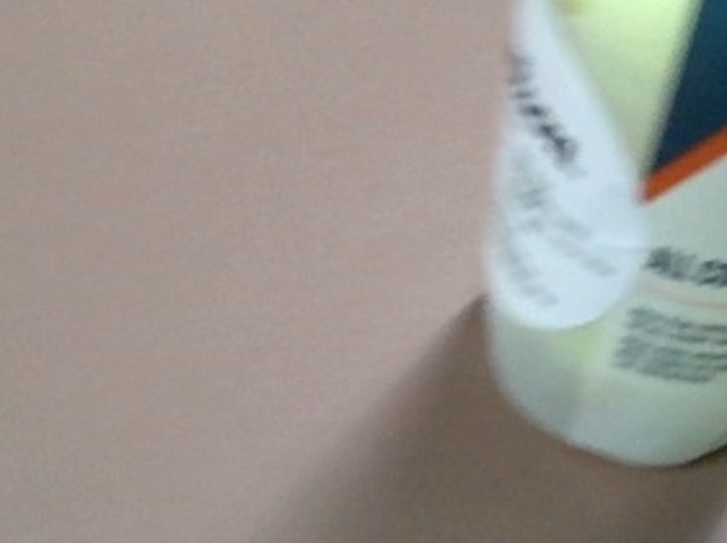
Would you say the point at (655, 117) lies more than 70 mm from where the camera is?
Yes
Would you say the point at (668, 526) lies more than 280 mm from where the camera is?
No
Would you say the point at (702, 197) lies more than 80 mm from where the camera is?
Yes
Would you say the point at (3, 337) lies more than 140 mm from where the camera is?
Yes
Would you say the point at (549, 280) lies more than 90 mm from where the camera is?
Yes
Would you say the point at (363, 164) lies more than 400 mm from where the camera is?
No
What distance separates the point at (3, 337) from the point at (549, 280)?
It comes to 130 mm.
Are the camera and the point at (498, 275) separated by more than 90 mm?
Yes
